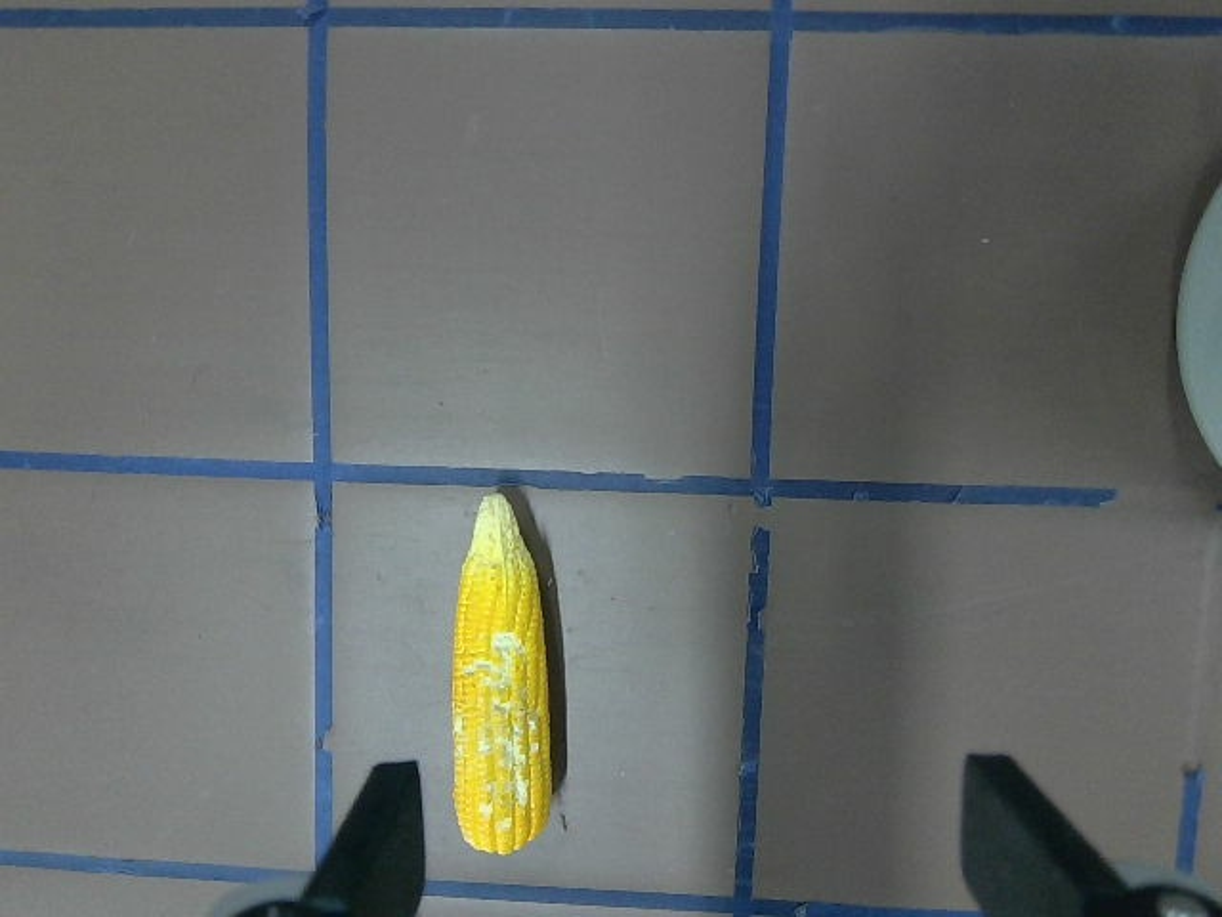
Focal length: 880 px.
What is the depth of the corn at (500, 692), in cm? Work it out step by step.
Actual size ≈ 18.9 cm
Edges: (495, 493), (504, 852)
Apparent size = sqrt((504 - 495)^2 + (852 - 493)^2) = 359 px
Depth = focal length * actual size / apparent size = 880 * 18.9 / 359 = 46.3 cm
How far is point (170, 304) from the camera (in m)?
0.48
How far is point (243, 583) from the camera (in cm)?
49.6
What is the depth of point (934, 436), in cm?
46.5
